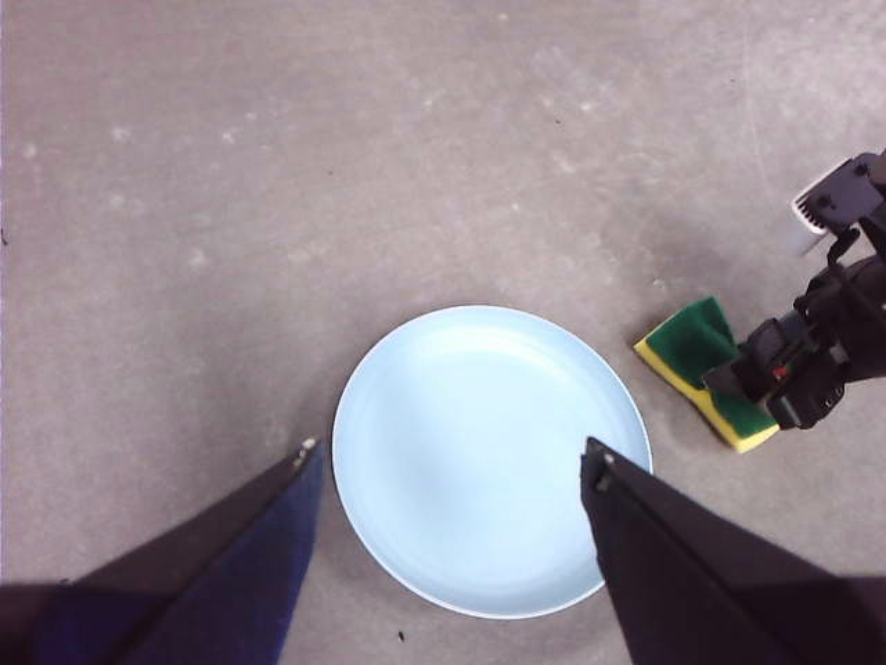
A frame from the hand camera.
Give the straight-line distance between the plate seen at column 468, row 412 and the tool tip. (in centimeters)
My estimate: 29.1 cm.
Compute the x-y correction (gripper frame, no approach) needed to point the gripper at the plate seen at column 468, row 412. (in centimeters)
The gripper should go 1.0 cm right and 12.6 cm down.
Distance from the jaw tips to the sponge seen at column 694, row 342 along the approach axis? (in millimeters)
That'd be 297 mm.
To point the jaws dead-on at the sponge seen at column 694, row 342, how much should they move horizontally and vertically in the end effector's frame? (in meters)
Shift 0.169 m right and 0.089 m down.
